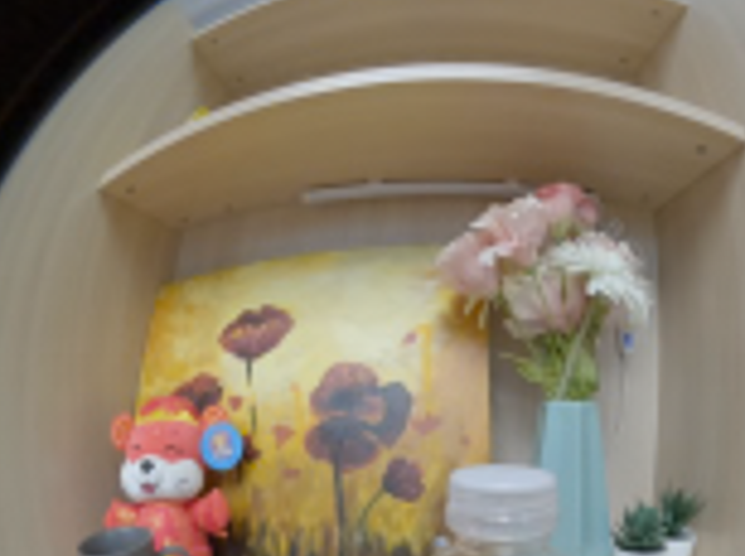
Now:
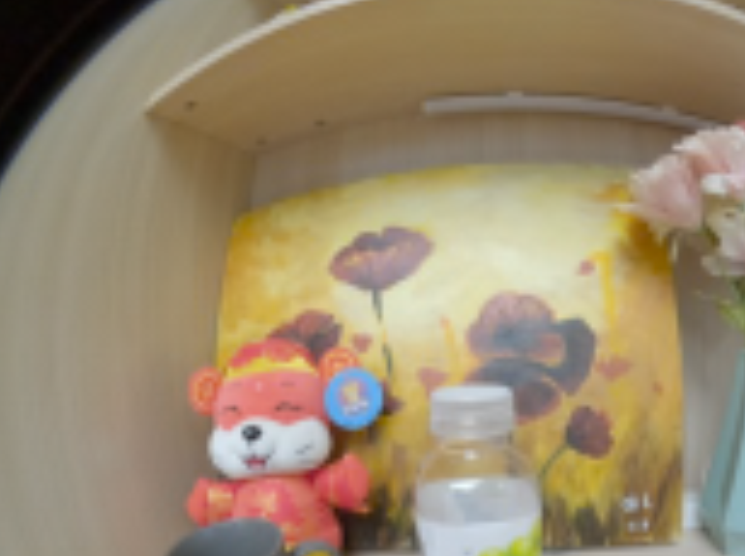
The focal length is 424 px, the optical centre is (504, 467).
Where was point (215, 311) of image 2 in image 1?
[138, 367]
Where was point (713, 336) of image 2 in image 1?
[543, 393]
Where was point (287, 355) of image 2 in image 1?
[176, 409]
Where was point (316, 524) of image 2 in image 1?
[189, 542]
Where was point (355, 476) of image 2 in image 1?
[218, 507]
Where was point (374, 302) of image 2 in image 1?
[247, 369]
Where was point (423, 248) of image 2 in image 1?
[286, 325]
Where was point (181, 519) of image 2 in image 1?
[102, 533]
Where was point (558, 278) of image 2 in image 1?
[386, 348]
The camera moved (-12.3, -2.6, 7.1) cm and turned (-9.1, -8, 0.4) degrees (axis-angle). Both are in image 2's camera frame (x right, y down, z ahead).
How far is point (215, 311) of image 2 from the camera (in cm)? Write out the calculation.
Same point in image 1: (138, 367)
Lens distortion: too large to triangulate
Estimated depth: about 38.1 cm
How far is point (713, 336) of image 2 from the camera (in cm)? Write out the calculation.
Same point in image 1: (543, 393)
Lens distortion: too large to triangulate
Estimated depth: about 44.3 cm
